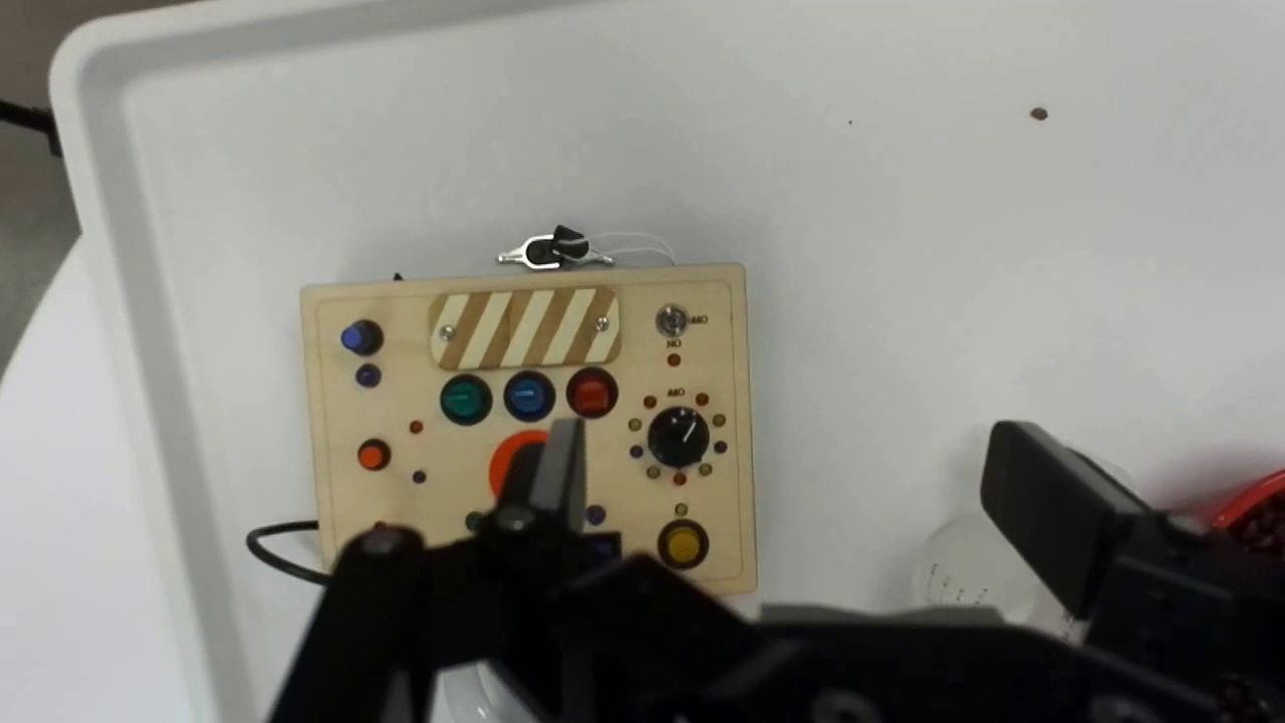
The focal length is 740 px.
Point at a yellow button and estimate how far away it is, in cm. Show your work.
Location: (683, 544)
Endpoints: (657, 544), (709, 544)
Span in pixels = 709 - 657 = 52 px
Physical span ≈ 2.3 cm
Depth = focal length * physical span / span in pixels = 740 * 2.3 / 52 = 32.7 cm
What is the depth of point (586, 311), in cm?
32.0
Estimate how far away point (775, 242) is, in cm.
34.6
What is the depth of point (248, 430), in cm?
35.6
